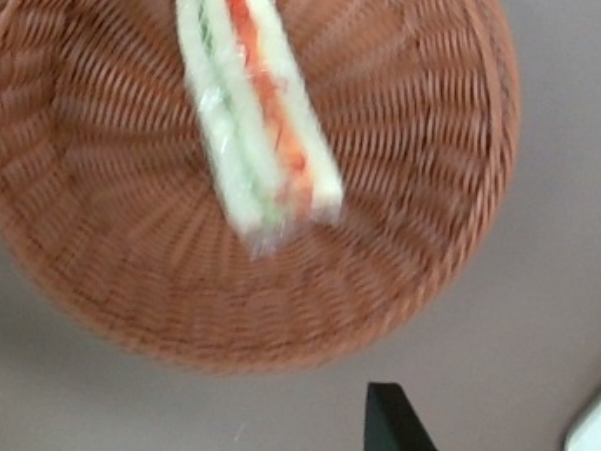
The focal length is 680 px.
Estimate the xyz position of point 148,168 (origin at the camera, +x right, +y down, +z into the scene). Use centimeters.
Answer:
(-9.2, -3.5, 40.2)

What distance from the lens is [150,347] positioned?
407 mm

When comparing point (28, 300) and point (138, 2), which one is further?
point (28, 300)

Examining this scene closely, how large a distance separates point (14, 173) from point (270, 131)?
16.4 cm

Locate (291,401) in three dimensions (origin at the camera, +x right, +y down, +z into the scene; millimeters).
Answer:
(-8, 127, 503)

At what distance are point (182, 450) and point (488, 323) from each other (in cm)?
24.4

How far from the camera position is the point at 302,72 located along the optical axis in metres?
0.39

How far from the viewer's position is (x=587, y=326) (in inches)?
19.08

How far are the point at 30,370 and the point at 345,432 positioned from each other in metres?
0.24

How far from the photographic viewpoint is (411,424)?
0.13 m

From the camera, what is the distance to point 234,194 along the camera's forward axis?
0.29 m

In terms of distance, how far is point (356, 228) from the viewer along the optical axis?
0.43m

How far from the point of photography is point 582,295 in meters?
0.47

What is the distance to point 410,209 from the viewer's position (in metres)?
0.41

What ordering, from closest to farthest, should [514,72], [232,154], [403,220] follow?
[232,154] < [514,72] < [403,220]

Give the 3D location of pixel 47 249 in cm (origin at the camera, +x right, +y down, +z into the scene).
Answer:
(-14.8, 1.4, 38.4)

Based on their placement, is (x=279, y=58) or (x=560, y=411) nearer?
(x=279, y=58)

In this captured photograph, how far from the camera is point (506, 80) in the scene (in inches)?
13.80

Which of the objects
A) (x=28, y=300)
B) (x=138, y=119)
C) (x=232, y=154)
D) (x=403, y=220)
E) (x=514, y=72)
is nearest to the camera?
(x=232, y=154)

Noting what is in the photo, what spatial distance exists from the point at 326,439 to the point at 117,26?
33.4 cm

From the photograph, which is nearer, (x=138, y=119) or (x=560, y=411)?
(x=138, y=119)

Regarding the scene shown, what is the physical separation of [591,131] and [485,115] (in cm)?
9.6

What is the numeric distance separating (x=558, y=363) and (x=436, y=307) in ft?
0.32
